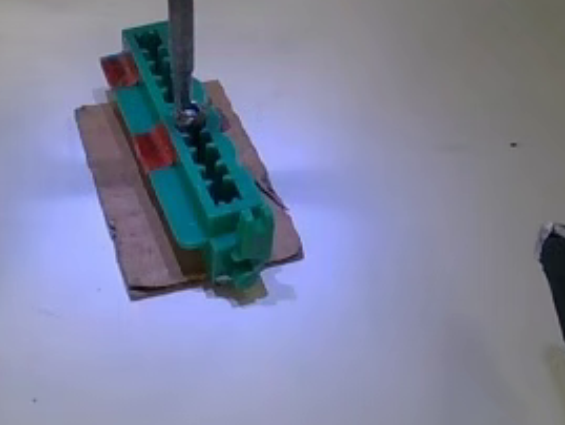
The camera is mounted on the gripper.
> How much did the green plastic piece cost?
Can't tell from the photo.
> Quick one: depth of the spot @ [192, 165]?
Approximately 12.0 cm.
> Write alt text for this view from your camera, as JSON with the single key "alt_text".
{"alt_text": "A metal rod pointing down at a slotted green plastic part on a piece of brown cardboard, on a pale surface."}
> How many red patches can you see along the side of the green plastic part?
There are two red patches along its side.
